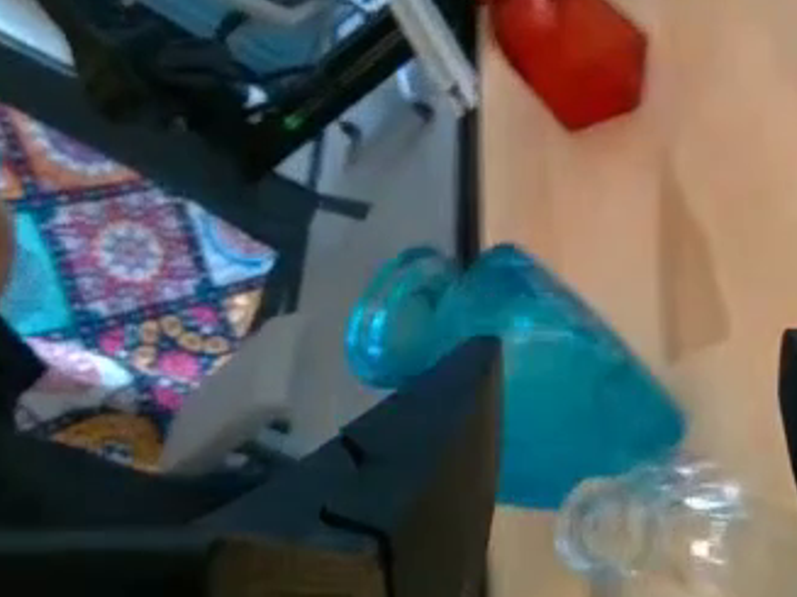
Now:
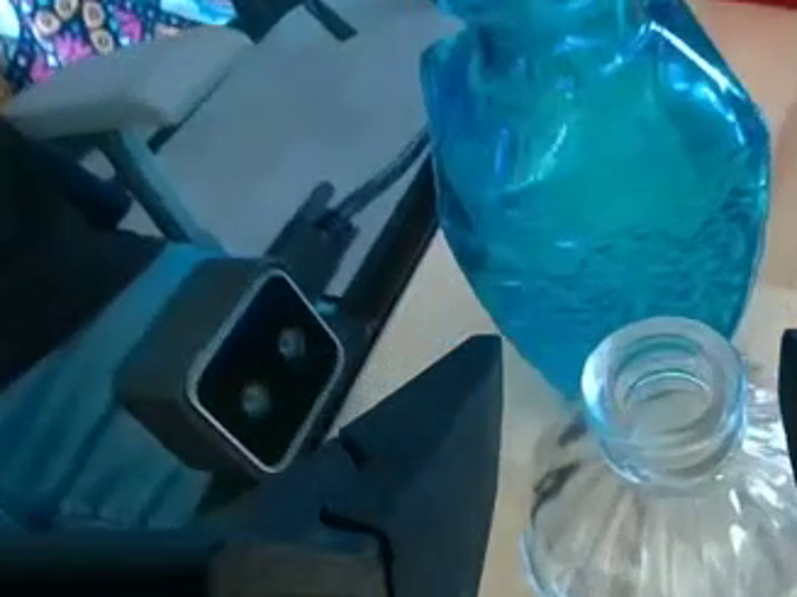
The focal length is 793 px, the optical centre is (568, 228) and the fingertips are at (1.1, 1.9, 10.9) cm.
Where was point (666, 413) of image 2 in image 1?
[602, 532]
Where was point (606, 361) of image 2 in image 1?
[567, 526]
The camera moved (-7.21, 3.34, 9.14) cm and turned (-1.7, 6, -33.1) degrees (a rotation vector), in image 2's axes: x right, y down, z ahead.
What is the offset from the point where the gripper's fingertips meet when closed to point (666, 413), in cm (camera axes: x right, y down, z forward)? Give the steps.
Same point in image 1: (602, 532)
Lens distortion: small
With the camera's turn undone = (602, 532) rotated by (1.7, -6, 33.1) degrees = (358, 456)
Parallax in x = 358 - 666 = -308 px
Pixels from centre = 358 - 568 = -210 px
Depth = (focal length * move right - pixels from centre * move ahead) / parallax = (793 * (-7.21) - (-210) * 9.14) / (-308) = (-5717.53 - (-1919.4)) / (-308) = -3798.13 / (-308) = 12.3 cm
Right of the camera = (x - centre x) * depth / focal length = (666 - 568) * 12.3 / 793 = 1.5 cm
Down from the camera = (y - centre y) * depth / focal length = (413 - 228) * 12.3 / 793 = 2.9 cm
Offset = (right, down, depth) - fingertips = (1.5, 2.9, 12.3) - (1.1, 1.9, 10.9) = (0.4, 1.0, 1.4) cm
Is that point where the fingertips would close? maybe
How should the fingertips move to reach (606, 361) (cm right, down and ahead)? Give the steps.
Same point in image 1: (567, 526)
Lens distortion: small
With the camera's turn undone = (567, 526) rotated by (1.7, -6, 33.1) degrees = (331, 433)
Parallax in x = 331 - 606 = -275 px
Pixels from centre = 331 - 568 = -237 px
Depth = (focal length * move right - pixels from centre * move ahead) / parallax = (793 * (-7.21) - (-237) * 9.14) / (-275) = (-5717.53 - (-2166.18)) / (-275) = -3551.35 / (-275) = 12.9 cm
Right of the camera = (x - centre x) * depth / focal length = (606 - 568) * 12.9 / 793 = 0.6 cm
Down from the camera = (y - centre y) * depth / focal length = (361 - 228) * 12.9 / 793 = 2.2 cm
Offset = (right, down, depth) - fingertips = (0.6, 2.2, 12.9) - (1.1, 1.9, 10.9) = (-0.5, 0.3, 2.0) cm
Is that point where the fingertips would close? no
